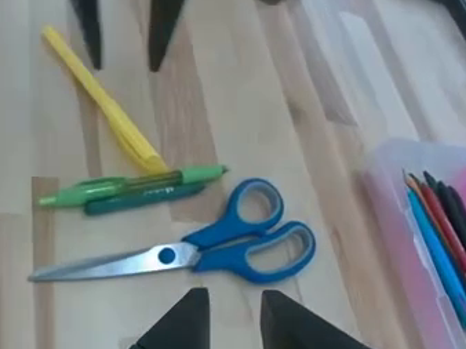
Looking down the gripper's axis, the fingertips are behind the green pen located at (97, 189) by seventeen centimetres.
Projected onto the approach axis, the distance from the fingertips to the scissors located at (218, 247) comes to eighteen centimetres.
In the left-right direction, the green pen located at (97, 189) is displaced from the claw by seven centimetres to the left.
